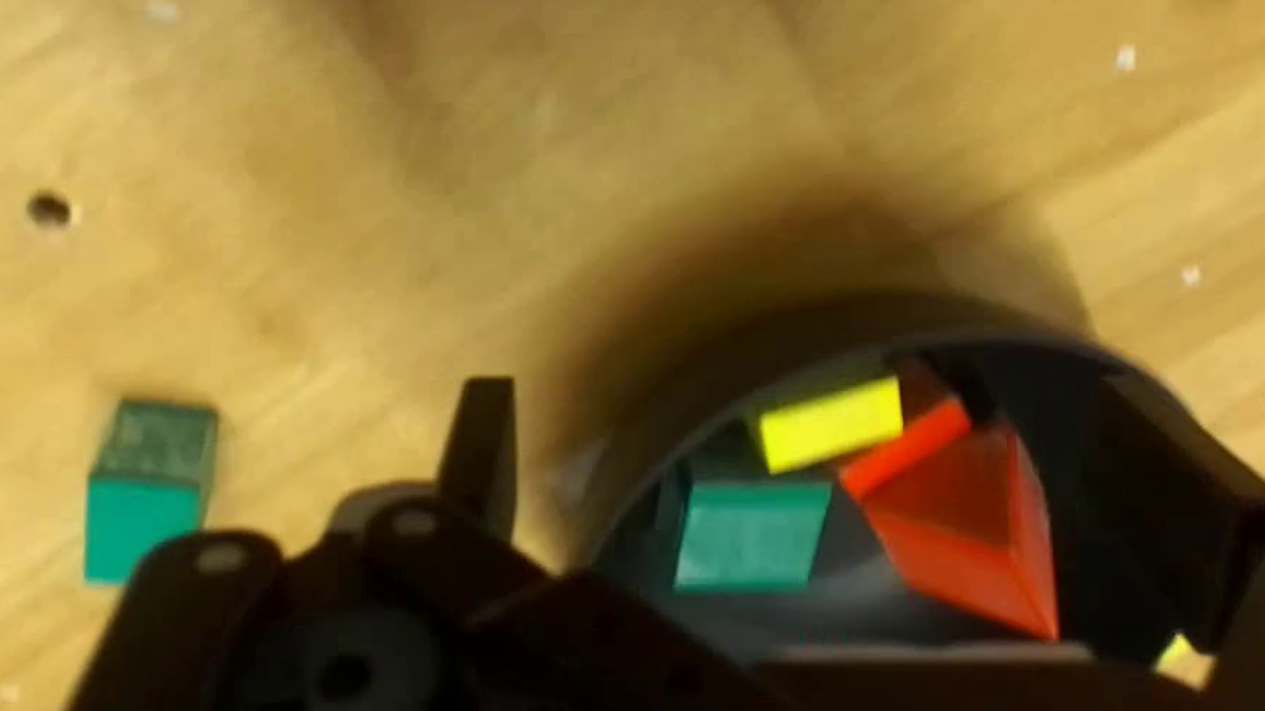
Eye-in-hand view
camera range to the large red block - 268 millimetres
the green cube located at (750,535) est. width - 39 millimetres
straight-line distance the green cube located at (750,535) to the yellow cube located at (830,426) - 41 millimetres
